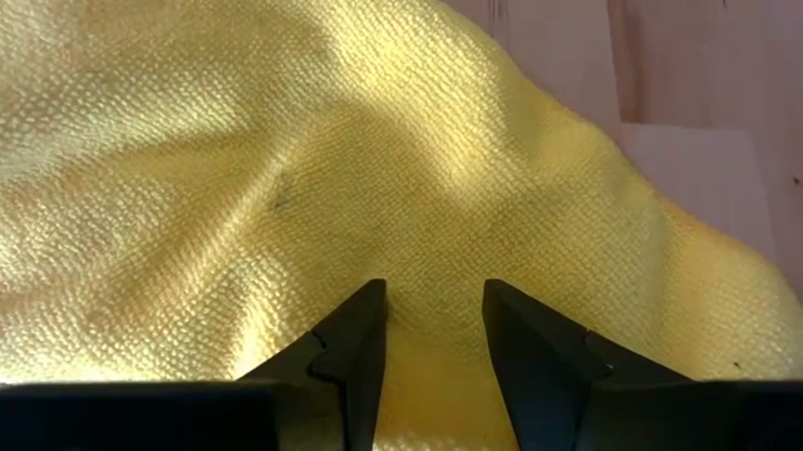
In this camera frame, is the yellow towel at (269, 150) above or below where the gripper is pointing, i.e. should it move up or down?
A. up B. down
A.

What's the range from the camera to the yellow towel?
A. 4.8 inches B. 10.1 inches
A.

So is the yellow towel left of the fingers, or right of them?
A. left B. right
A.

